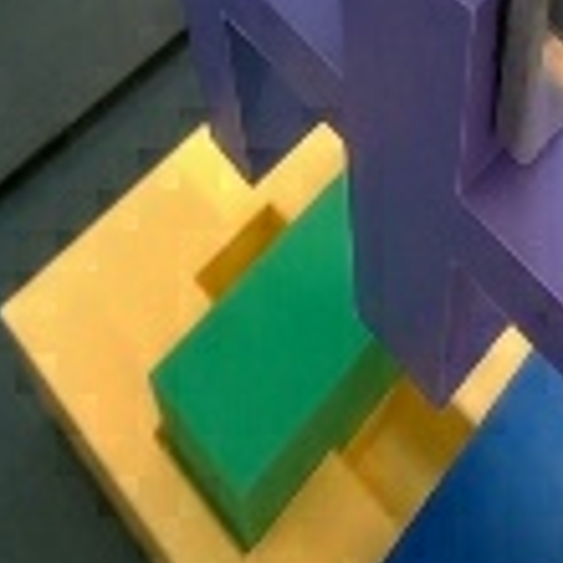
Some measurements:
depth of the spot at <278, 263>
Use centimetres. Leave out the unit.
23.0
Which is at less depth: the spot at <381, 299> or the spot at <12, 79>?
spot at <381, 299>
Range to the spot at <447, 534>? Use centimetres. Leave out the unit.
19.5
